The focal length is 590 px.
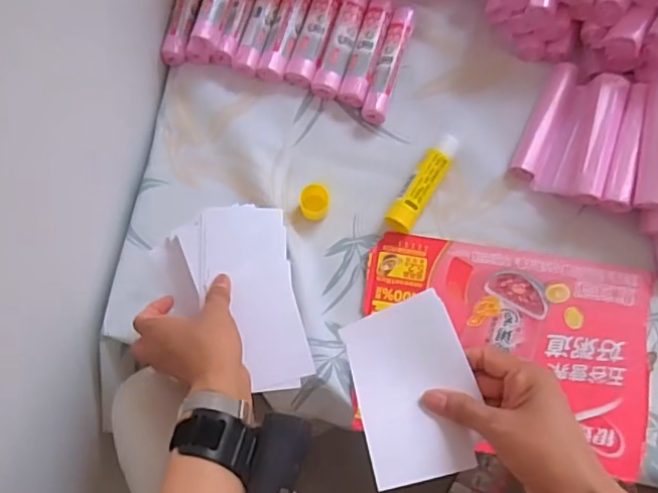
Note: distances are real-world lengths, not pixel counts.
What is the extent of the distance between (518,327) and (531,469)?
0.706 ft

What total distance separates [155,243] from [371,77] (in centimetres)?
28.3

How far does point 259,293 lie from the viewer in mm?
559

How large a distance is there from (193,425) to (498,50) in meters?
0.499

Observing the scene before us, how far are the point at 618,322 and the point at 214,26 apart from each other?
50.1cm

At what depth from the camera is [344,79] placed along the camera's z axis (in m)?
0.630

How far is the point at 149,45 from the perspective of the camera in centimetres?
63.4

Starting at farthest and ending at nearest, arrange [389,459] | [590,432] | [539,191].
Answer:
[539,191]
[590,432]
[389,459]

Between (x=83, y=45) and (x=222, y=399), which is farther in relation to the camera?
(x=83, y=45)

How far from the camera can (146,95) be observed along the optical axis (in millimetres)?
638

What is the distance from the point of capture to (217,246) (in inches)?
22.40

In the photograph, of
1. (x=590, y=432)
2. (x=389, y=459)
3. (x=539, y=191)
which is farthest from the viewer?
(x=539, y=191)

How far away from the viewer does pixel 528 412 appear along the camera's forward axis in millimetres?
395

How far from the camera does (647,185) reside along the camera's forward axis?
0.563 m

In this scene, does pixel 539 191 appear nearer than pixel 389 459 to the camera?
No

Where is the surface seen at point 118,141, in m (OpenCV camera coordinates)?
(-0.218, -0.107, 0.614)

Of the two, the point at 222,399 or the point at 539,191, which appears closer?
the point at 222,399

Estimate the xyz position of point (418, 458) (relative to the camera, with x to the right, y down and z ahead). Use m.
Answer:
(0.067, 0.159, 0.426)

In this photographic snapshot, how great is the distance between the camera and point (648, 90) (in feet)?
1.926

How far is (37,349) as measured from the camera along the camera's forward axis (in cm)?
56.7

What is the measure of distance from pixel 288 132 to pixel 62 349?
32.5cm

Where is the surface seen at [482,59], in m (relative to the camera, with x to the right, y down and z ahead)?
(0.163, -0.196, 0.652)

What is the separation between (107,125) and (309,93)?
0.212m
